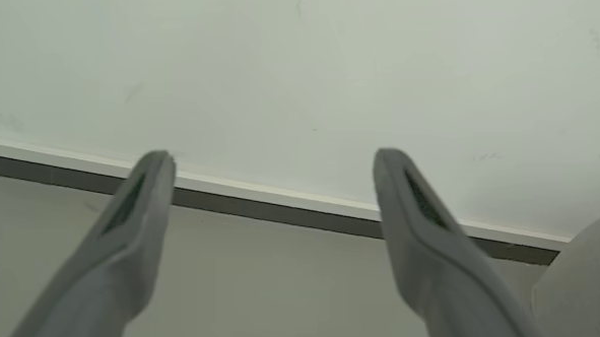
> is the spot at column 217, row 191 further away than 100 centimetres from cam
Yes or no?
no
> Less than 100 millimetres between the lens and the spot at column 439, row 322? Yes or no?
yes
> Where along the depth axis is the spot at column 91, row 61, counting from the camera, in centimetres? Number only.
66.2
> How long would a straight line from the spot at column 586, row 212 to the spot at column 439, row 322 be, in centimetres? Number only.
96.9
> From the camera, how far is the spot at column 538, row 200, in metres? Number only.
0.890
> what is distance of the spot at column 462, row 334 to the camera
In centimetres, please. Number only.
7.1
